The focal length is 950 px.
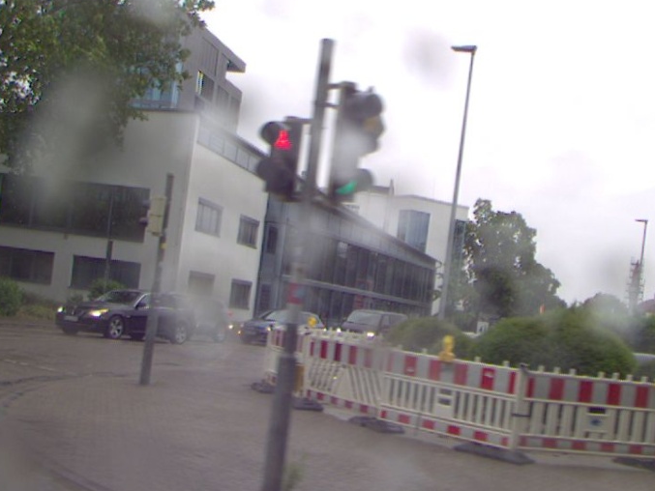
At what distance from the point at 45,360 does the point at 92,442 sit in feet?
30.5

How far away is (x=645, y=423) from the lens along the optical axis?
11.6 m

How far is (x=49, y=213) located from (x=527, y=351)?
44.3 meters

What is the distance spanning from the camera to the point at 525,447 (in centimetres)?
1108

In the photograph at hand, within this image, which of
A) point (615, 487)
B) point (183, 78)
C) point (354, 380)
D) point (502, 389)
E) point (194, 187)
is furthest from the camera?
point (194, 187)

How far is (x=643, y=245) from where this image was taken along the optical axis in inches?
2098

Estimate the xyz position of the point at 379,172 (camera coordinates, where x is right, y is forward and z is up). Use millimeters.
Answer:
(421, 7836, 568)

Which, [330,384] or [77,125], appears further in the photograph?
[77,125]

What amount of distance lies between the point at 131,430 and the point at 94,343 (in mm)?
14043

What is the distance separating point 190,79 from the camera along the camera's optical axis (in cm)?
3830

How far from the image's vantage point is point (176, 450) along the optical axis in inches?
368

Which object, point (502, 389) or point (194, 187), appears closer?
point (502, 389)

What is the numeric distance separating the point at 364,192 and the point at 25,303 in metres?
34.3

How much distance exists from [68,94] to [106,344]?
917 centimetres

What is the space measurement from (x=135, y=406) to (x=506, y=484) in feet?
17.2

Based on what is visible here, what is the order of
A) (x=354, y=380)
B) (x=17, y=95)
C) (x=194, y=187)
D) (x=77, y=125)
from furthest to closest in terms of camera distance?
(x=194, y=187)
(x=17, y=95)
(x=77, y=125)
(x=354, y=380)

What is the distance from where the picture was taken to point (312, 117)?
7257 millimetres

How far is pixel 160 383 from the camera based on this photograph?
52.6ft

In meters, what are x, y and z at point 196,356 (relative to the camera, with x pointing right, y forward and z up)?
(-3.44, 24.86, -2.80)

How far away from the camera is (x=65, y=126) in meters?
32.1

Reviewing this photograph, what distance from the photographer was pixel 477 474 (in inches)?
387

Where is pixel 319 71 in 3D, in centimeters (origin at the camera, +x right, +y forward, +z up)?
(-6, 720, 124)
